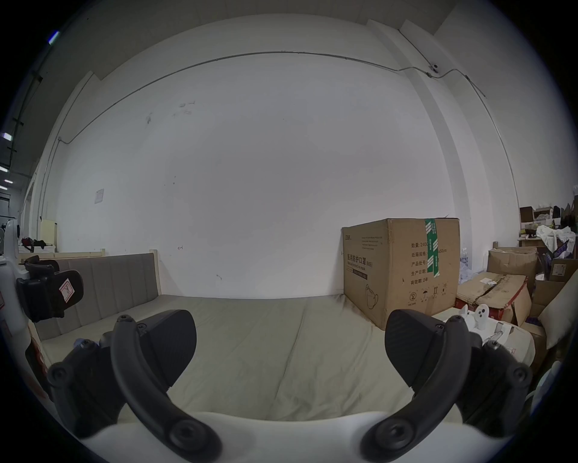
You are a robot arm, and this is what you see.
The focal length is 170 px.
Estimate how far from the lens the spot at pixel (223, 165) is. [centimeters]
Approximately 123.0 centimeters.
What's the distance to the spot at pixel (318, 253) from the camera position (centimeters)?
Depth: 121.9 centimeters.
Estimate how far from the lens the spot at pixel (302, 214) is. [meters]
Looks like 1.229 meters.
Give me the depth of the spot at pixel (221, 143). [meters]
Maybe 1.239 meters.
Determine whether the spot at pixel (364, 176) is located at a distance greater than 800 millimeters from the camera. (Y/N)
Y
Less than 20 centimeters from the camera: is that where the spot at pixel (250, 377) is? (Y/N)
N
